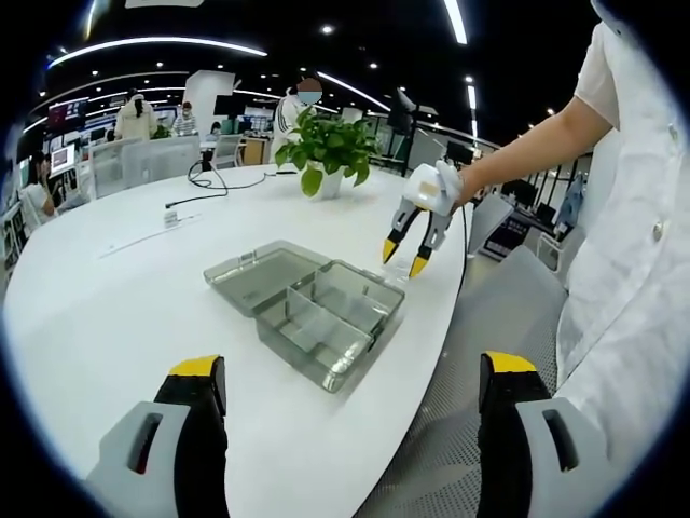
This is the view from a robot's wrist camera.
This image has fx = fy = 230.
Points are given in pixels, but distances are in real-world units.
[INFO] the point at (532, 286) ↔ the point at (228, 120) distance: 433.4 cm
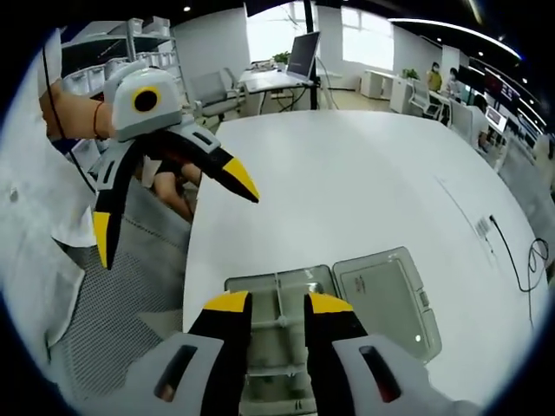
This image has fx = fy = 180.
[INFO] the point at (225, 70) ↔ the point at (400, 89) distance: 334.0 cm
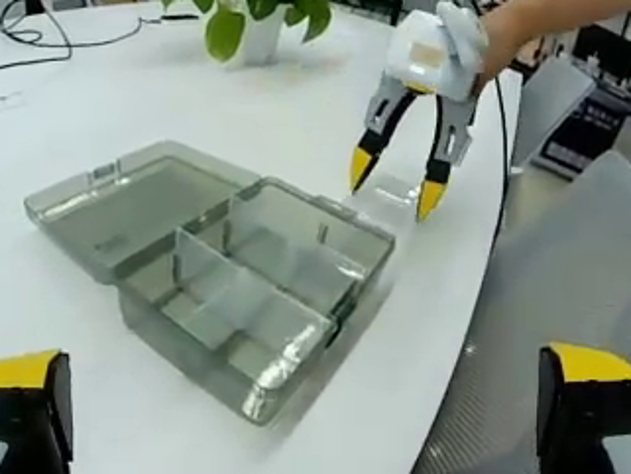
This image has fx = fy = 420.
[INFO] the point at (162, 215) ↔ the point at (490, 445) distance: 27.5 cm
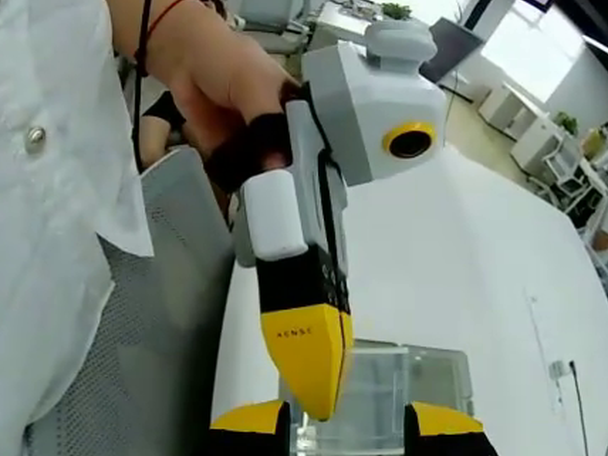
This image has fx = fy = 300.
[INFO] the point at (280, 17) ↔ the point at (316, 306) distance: 288.2 cm
